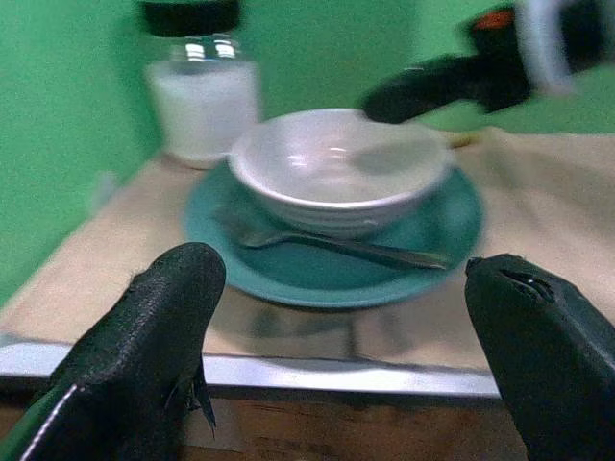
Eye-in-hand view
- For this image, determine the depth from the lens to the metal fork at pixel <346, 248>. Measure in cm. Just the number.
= 28.4
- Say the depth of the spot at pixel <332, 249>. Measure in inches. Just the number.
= 11.4
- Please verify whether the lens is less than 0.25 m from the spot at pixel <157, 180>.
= no
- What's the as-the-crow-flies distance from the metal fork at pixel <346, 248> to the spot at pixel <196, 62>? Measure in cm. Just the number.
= 22.7
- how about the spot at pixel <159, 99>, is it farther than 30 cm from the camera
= yes
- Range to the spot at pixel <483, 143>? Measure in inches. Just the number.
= 17.8
